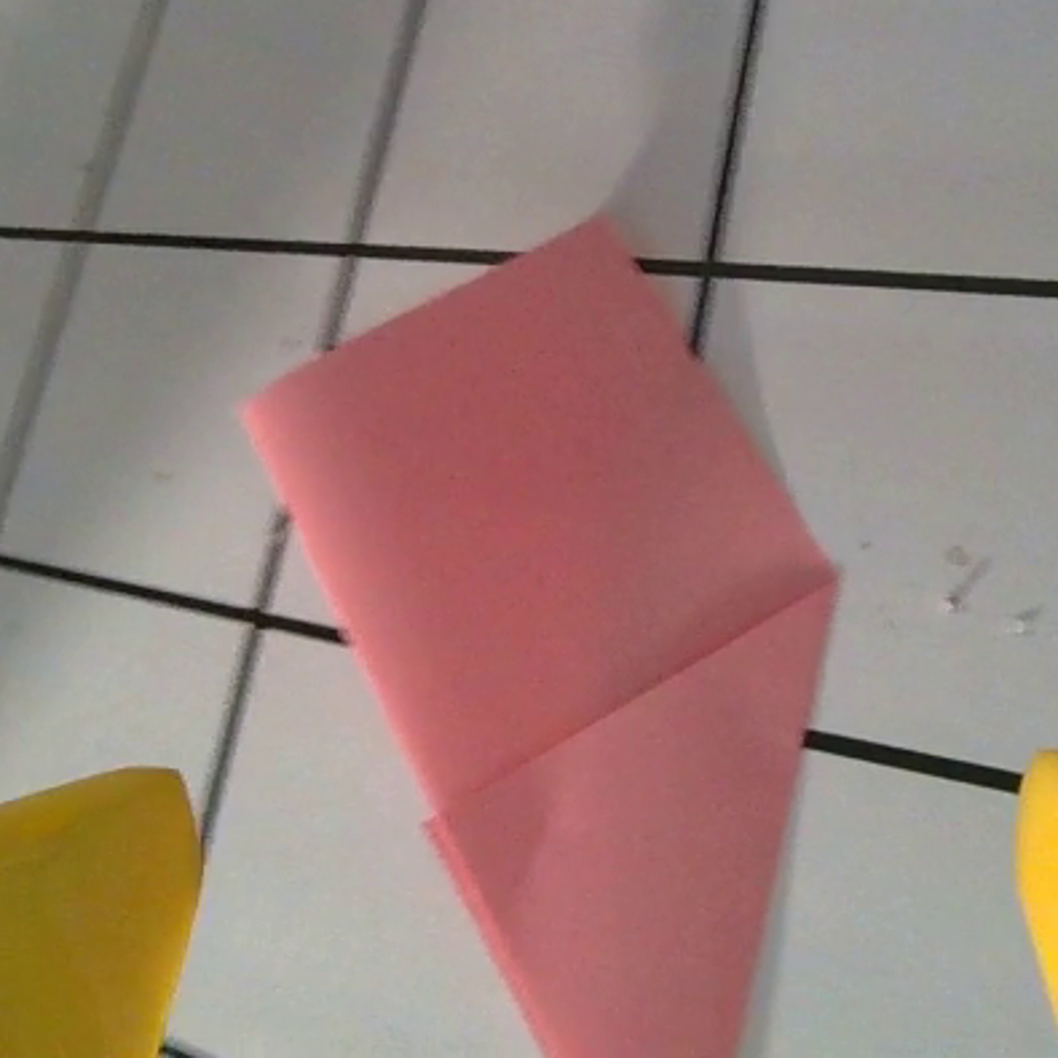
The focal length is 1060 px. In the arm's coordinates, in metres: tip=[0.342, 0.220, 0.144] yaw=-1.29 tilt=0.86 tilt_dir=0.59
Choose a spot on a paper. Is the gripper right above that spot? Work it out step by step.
Paper: at (571, 574)
Going straight down, the gripper lands at: (819, 806)
Error right in the picture ≈ -0.048 m
Error up in the picture ≈ 0.049 m
Picture right, in the arm's axes = (cos(yaw), sin(yaw)) = (cos(-1.29), sin(-1.29)) = (0.277, -0.961)
Picture up, in the arm's axes = (-sin(yaw), cos(yaw)) = (0.961, 0.277)
Move = error right × picture right + error up × picture up = -0.048 × (0.277, -0.961) + 0.049 × (0.961, 0.277) = (0.034, 0.060) m
Target = tip + move = (0.342, 0.220) + (0.034, 0.060) = (0.376, 0.280) m
Length of the move = √(0.034² + 0.060²) = 0.069 m
Lined up (within 0.02 m)? 0.069 ≥ 0.02, so no
